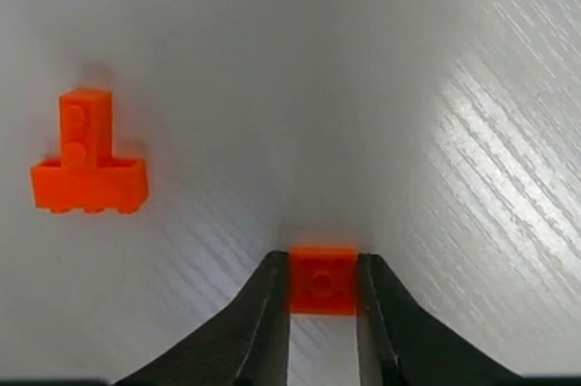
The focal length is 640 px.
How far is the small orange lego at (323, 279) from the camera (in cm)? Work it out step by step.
Actual size ≈ 1.6 cm
Endpoints: (323, 247), (323, 315)
Size in pixels = 315 − 247 = 68 px
Distance = focal length × actual size ÷ size in pixels = 640 × 1.6 ÷ 68 = 15.1 cm
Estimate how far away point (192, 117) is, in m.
0.142
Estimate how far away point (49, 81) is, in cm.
14.0
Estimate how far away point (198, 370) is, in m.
0.080
